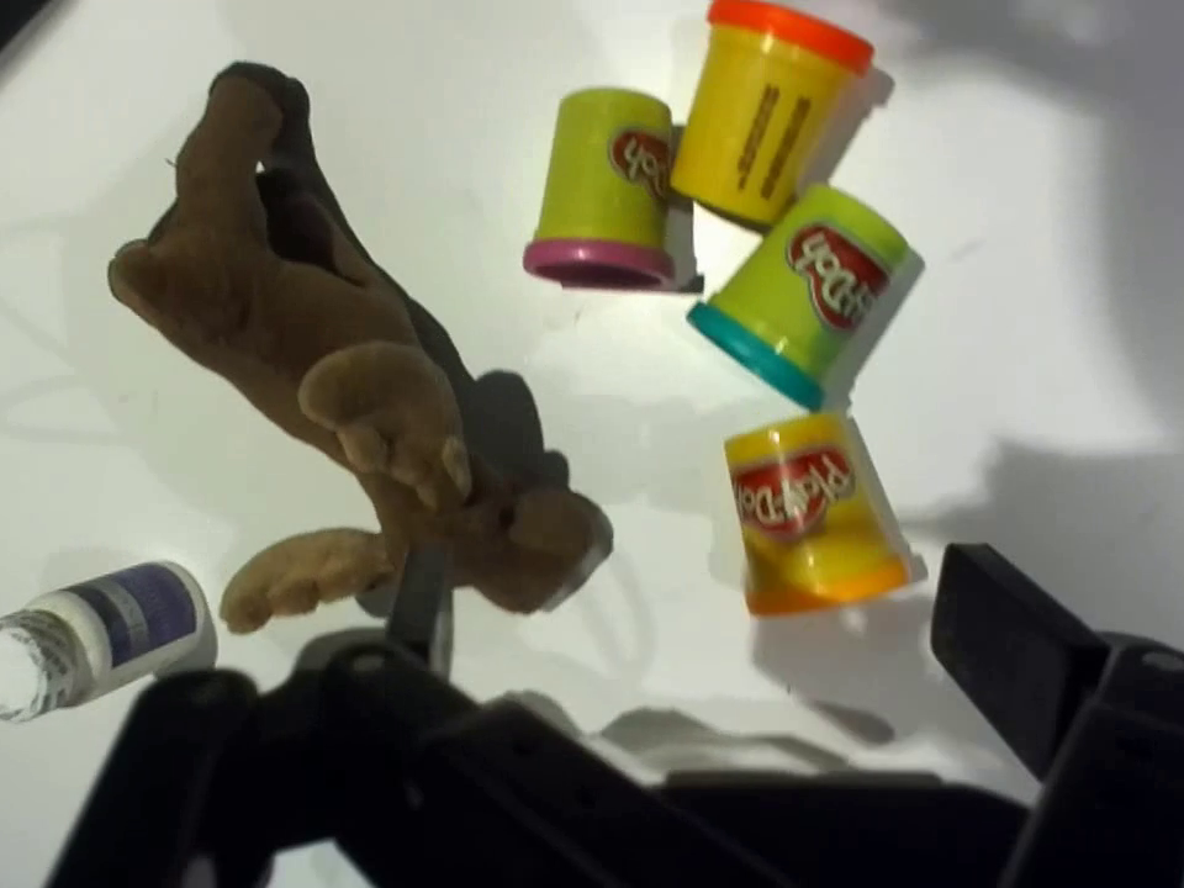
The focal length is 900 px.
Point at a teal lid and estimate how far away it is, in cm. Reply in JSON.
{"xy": [723, 331], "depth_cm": 26.8}
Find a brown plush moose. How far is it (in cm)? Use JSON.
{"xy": [257, 285], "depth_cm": 29.3}
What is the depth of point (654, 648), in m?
0.337
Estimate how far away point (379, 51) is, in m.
0.347
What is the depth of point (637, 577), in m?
0.336
